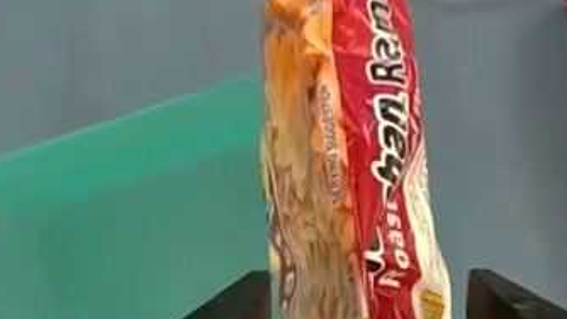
The vector from the orange-red Maruchan packet at pixel <350, 209> to the surface at <44, 39> has a length of 0.223 m.
Measured from the camera, the surface at <72, 195> is 0.261 m away.
The distance from the camera to the orange-red Maruchan packet at pixel <350, 209> is 0.101 m.
The surface at <85, 177> sits 0.244 m from the camera.
Looking through the camera, the surface at <119, 63> is about 0.264 m away.
The real-world distance between the surface at <72, 195> and the surface at <522, 139> is approximately 0.200 m.
The depth of the surface at <119, 233> exceeds that of the surface at <522, 139> by 0.037 m.
